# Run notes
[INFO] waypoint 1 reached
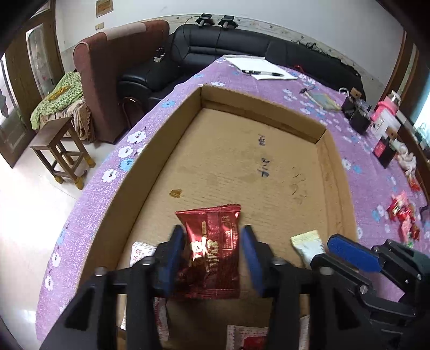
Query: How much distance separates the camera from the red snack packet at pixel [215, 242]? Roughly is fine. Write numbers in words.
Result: Eleven centimetres
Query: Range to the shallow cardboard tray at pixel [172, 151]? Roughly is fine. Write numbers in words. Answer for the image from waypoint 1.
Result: Eighteen centimetres
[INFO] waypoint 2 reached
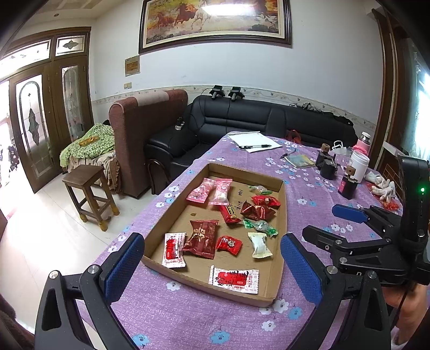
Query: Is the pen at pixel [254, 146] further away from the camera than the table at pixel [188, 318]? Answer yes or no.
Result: Yes
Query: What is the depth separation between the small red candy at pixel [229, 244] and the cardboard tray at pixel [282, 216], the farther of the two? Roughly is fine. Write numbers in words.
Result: Five centimetres
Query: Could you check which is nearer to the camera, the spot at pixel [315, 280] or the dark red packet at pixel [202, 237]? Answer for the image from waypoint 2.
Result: The spot at pixel [315, 280]
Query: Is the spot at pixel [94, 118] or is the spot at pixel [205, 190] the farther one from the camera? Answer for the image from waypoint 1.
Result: The spot at pixel [94, 118]
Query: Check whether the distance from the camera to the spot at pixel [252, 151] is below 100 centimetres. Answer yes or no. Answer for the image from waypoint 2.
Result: Yes
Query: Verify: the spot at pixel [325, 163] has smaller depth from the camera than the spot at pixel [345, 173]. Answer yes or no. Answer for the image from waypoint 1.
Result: No
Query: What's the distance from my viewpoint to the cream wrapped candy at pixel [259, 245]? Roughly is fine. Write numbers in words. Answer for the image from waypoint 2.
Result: Twenty-five centimetres
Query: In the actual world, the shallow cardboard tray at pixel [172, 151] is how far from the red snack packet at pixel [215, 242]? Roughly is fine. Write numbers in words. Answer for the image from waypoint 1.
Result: Eleven centimetres
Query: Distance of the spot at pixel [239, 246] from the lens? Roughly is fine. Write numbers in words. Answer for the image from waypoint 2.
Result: Twenty-six centimetres
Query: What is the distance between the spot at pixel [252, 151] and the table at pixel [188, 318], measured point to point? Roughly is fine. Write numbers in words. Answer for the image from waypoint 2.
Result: Fifty-six centimetres
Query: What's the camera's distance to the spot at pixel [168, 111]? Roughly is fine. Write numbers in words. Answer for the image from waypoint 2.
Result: One hundred forty-nine centimetres
